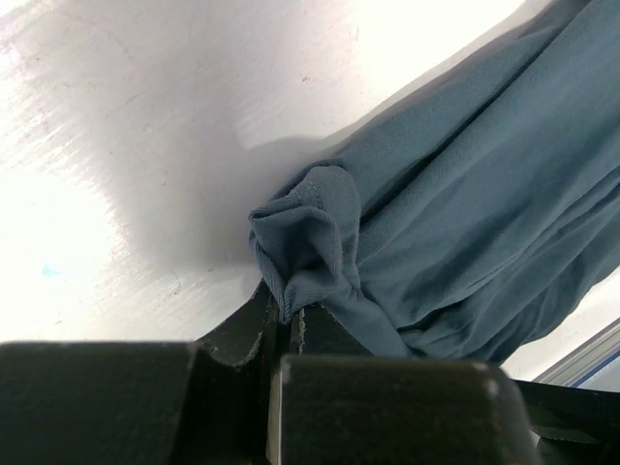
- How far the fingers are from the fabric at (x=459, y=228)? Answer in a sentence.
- The Euclidean distance from the gripper fingertips to the fabric is 8.3cm.
